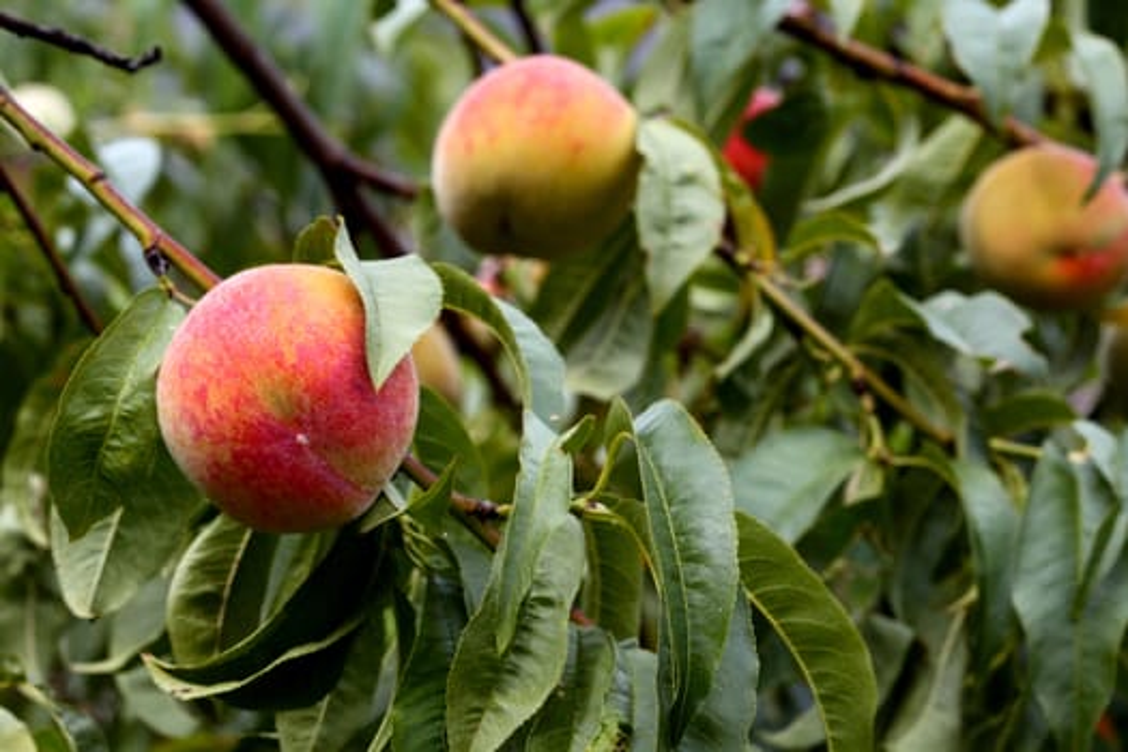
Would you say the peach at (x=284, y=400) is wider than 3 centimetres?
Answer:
yes
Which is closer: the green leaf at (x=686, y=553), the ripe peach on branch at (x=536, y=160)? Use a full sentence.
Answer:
Comparing the green leaf at (x=686, y=553) and the ripe peach on branch at (x=536, y=160), the smaller distance from the camera belongs to the green leaf.
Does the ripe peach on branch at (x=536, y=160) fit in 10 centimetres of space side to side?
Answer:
yes
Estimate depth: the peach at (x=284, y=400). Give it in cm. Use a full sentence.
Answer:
The distance between the lens and the peach at (x=284, y=400) is 72.4 centimetres.
